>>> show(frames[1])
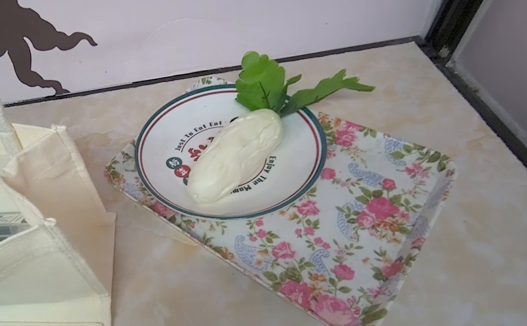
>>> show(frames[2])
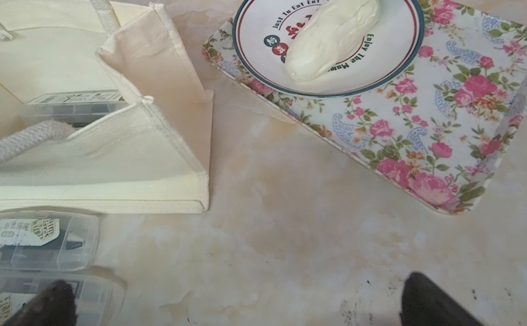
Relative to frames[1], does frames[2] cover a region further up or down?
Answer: down
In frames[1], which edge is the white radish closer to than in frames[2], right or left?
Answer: left
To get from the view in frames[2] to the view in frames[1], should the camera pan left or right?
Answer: right
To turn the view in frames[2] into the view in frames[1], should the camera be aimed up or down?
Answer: up
